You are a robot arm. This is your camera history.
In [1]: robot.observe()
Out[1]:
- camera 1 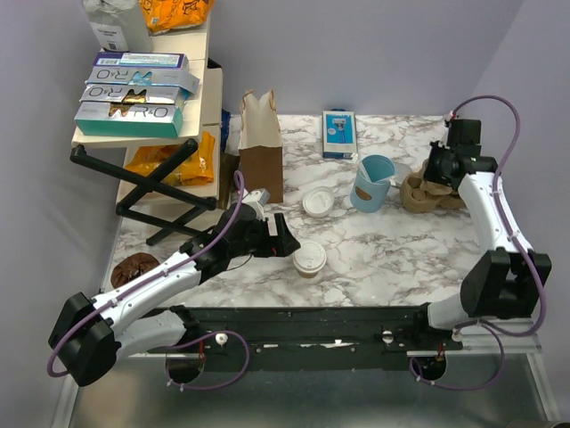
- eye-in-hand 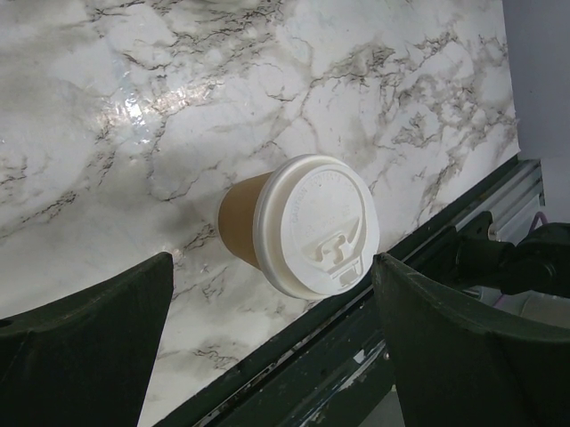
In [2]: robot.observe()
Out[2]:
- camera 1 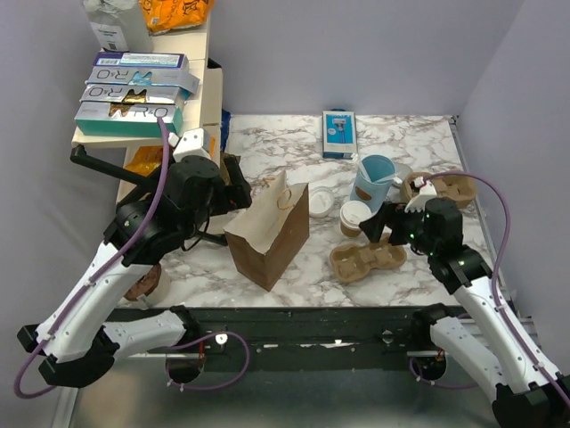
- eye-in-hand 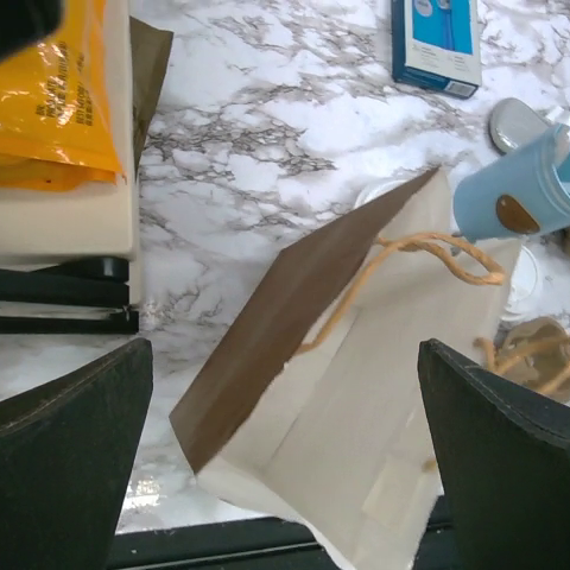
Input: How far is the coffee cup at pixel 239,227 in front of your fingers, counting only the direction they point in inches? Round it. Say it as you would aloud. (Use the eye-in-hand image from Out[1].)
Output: Two inches.
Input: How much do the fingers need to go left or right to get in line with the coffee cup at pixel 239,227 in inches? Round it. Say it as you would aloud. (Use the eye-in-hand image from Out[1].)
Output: Left: one inch.
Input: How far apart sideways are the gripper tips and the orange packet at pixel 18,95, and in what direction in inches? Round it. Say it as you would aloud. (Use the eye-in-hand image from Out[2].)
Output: Left: four inches.
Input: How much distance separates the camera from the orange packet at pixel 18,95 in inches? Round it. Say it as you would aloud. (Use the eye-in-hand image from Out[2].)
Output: Seven inches.
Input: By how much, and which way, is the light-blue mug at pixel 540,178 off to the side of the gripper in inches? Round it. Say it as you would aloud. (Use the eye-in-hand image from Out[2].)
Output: Right: nine inches.
